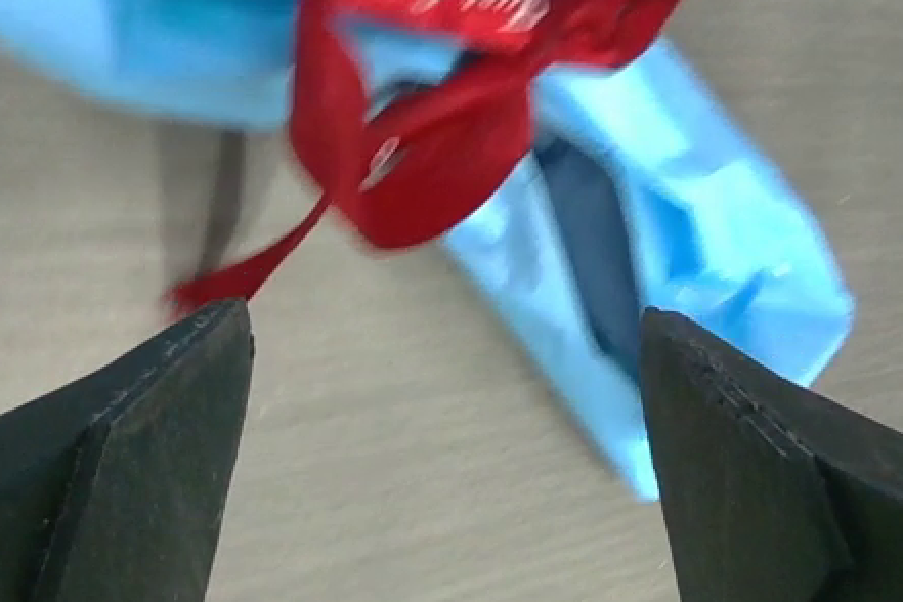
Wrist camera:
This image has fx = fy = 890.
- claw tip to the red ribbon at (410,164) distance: 0.071 metres.
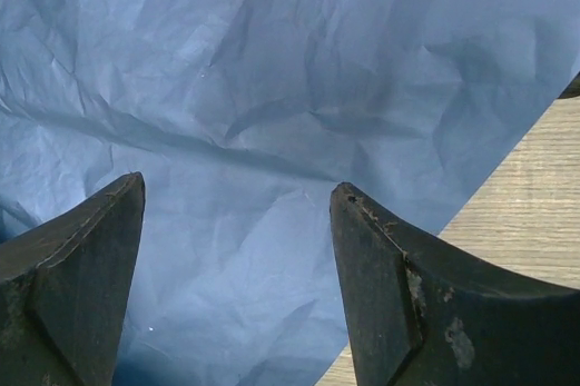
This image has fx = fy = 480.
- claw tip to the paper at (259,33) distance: 0.077 metres.
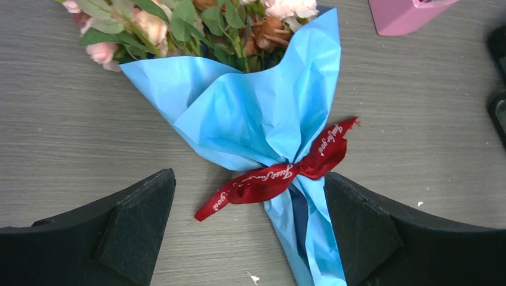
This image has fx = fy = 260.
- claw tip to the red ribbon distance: 0.158 metres.
